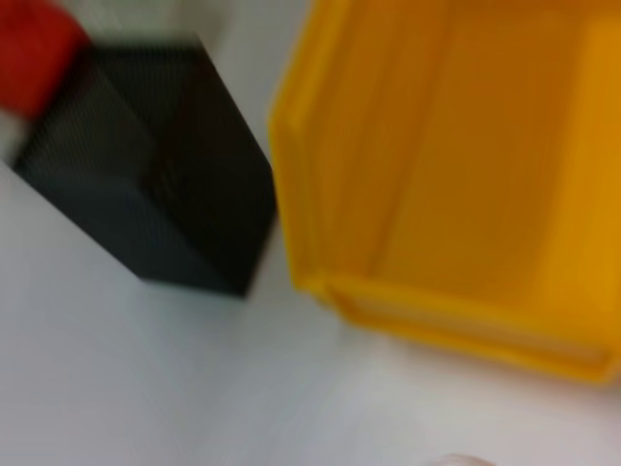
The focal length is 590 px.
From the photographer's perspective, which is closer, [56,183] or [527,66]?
[56,183]

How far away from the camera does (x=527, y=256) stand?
290mm

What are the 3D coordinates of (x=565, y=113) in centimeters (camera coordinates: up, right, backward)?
(6.7, 13.6, -32.6)

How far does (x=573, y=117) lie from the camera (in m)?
0.32

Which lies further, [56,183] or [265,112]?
[265,112]

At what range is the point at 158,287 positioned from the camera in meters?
0.35

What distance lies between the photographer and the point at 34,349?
1.165 feet

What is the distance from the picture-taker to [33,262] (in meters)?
0.39

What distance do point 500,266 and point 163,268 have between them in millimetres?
173

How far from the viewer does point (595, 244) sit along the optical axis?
0.28 m

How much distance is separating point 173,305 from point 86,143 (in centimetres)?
10.8

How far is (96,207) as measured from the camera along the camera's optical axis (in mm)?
262

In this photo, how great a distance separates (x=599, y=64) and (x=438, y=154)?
104 millimetres

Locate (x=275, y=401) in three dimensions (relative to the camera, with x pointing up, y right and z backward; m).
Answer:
(-0.084, -0.021, -0.295)

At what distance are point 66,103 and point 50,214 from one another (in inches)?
6.06

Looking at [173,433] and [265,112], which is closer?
[173,433]

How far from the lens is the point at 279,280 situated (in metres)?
0.33

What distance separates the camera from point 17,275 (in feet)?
1.27

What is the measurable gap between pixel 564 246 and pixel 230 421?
18.6 cm

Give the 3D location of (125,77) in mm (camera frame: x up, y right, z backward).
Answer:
(76, -92, -285)

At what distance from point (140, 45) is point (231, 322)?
14.9cm
